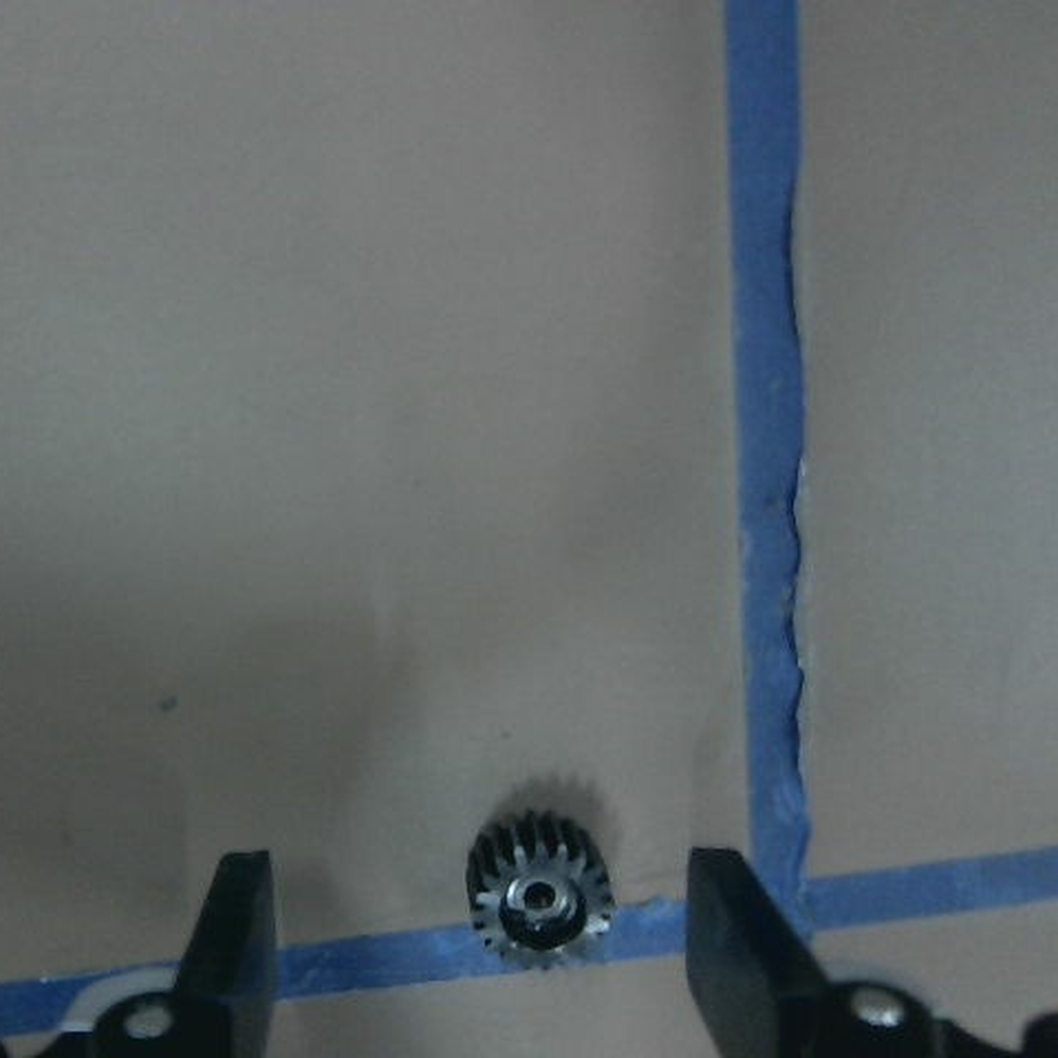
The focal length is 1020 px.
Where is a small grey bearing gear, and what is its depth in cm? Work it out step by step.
Location: (536, 876)
Endpoints: (518, 817), (557, 962)
Apparent size = √((557 - 518)² + (962 - 817)²) = 150 px
Real size ≈ 2.3 cm
Distance from the camera = focal length × real size / apparent size = 1020 × 2.3 / 150 = 15.6 cm
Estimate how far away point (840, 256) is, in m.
0.143
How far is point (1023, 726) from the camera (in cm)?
16.1
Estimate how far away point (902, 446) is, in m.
0.149
